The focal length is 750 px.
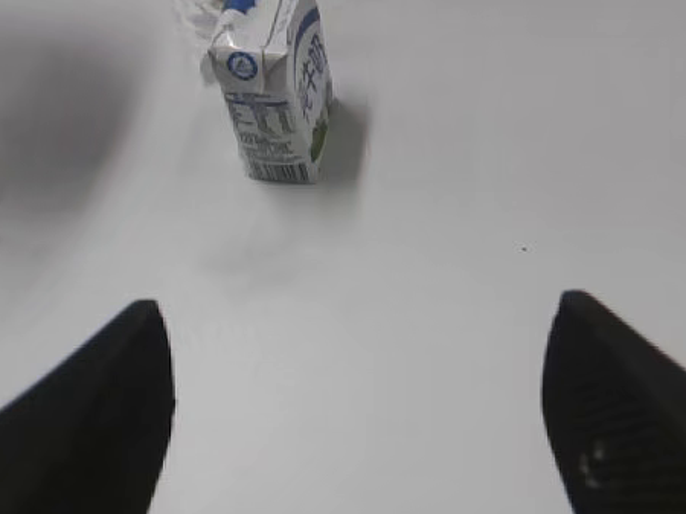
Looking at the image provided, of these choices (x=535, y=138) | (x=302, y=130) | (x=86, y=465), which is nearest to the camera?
(x=86, y=465)

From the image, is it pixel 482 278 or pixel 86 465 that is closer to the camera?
pixel 86 465

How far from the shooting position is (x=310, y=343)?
364 mm

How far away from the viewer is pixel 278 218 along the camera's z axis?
0.397m

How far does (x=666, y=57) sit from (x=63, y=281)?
1.167 ft

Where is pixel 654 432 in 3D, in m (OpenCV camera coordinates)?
(0.035, 0.020, 0.086)

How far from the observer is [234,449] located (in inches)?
13.58

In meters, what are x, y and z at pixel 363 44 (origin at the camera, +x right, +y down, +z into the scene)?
(0.012, -0.129, 0.447)

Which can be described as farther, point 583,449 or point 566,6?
point 566,6

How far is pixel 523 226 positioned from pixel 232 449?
17.8 centimetres

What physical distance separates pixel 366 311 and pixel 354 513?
0.091 meters

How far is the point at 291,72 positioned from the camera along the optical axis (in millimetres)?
337

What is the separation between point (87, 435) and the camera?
0.088m

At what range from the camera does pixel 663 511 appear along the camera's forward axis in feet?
0.276

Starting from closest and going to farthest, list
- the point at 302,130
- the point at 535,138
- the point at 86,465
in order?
the point at 86,465, the point at 302,130, the point at 535,138

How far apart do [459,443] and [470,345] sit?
0.045 m

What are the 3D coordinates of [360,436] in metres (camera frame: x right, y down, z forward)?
(0.008, 0.080, 0.342)

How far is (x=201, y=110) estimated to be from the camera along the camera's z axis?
17.14 inches

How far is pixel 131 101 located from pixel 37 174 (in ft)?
0.221

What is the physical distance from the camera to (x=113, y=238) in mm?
401

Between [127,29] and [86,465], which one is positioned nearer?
[86,465]

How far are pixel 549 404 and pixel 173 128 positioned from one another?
0.350m

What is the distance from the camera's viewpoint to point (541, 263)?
1.218 feet
